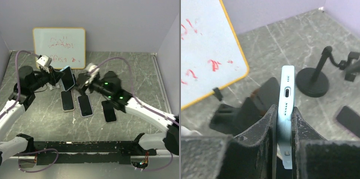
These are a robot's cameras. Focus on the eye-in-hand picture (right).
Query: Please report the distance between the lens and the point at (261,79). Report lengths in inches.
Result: Maybe 20.2 inches.
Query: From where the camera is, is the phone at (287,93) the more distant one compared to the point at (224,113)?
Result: No.
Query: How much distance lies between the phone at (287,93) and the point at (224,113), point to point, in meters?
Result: About 0.281 meters, straight-line.
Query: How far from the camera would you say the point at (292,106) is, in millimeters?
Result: Roughly 124 millimeters.
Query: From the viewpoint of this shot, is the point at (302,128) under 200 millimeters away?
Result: Yes.
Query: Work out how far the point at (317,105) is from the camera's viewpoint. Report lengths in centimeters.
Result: I'd say 47.5 centimeters.
